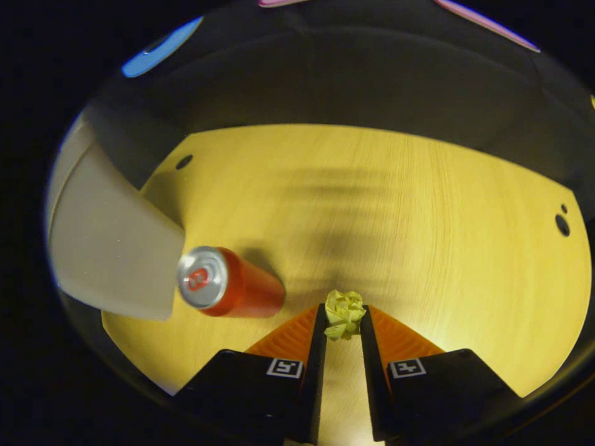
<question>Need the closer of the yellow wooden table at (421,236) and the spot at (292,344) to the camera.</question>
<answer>the spot at (292,344)</answer>
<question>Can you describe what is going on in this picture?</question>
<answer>A wide-angle camera looks down past a gripper with black and orange fingers, which has a small crumpled yellow object at its tips. Below is a yellowish wood-grain surface with a red can and a pale, smooth object on the left. The area around the surface is dark.</answer>
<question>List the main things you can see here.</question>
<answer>A red can, a pale smooth object, a crumpled yellow object, a gripper and a yellowish wood-grain surface.</answer>
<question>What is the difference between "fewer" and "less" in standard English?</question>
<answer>"Fewer" is generally used for things you can count, while "less" is used for amounts you can't count individually.</answer>
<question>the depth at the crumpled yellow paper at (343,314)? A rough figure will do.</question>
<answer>approximately 125 millimetres</answer>
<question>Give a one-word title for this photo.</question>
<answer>Gripper</answer>
